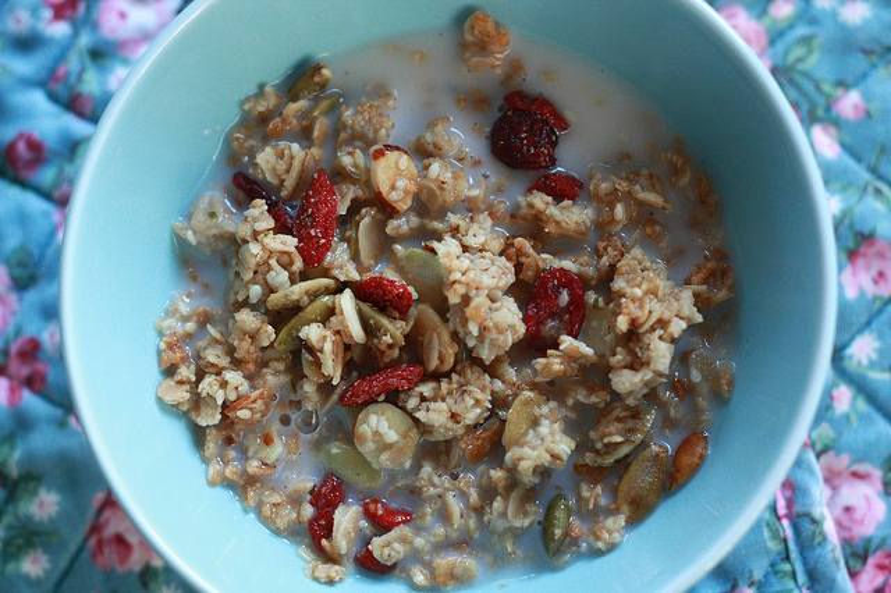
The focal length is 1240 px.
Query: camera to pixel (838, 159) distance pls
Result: 0.261 m
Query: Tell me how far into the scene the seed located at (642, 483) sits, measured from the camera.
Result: 0.226 m
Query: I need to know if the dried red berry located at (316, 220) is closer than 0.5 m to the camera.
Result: Yes
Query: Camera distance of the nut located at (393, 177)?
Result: 0.226 m
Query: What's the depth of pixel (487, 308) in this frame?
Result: 0.216 m
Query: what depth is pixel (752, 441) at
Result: 0.218 m
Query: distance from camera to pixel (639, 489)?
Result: 0.226 m
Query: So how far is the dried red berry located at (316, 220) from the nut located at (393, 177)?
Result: 0.016 m
